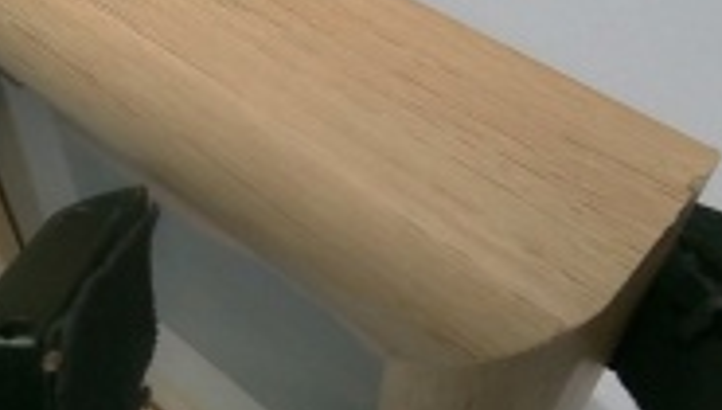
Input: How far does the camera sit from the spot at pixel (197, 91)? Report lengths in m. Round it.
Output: 0.08 m.
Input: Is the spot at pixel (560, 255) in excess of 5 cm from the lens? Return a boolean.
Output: True
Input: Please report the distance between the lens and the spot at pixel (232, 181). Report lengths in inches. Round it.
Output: 3 in.
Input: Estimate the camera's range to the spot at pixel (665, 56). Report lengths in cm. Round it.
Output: 29 cm.
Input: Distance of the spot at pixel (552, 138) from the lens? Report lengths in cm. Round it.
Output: 8 cm.
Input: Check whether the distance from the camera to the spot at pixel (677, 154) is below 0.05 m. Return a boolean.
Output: False
